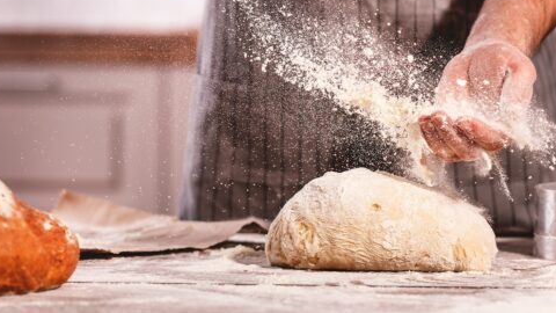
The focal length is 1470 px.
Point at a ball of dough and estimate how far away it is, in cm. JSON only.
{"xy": [378, 226], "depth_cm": 133.6}
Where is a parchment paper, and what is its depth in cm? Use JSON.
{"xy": [139, 227], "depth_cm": 156.3}
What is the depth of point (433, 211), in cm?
135.0
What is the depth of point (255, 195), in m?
1.637
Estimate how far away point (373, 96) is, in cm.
146.7
